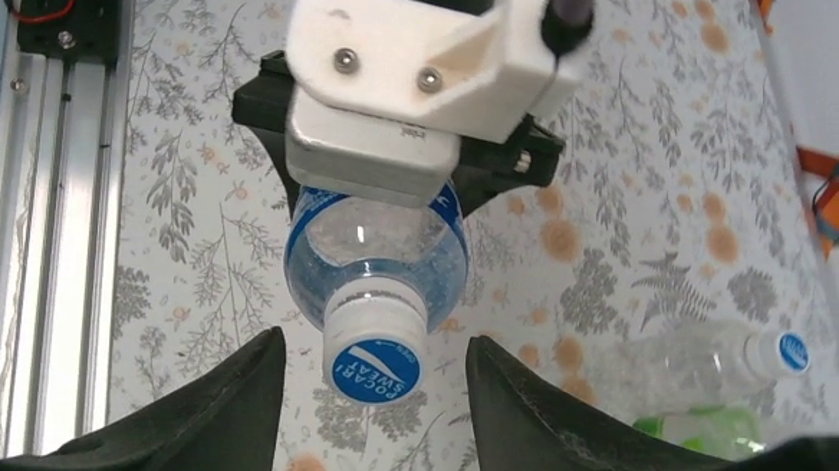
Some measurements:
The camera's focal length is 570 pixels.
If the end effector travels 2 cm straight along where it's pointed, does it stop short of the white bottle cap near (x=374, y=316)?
no
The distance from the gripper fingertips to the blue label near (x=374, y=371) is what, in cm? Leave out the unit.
1.1
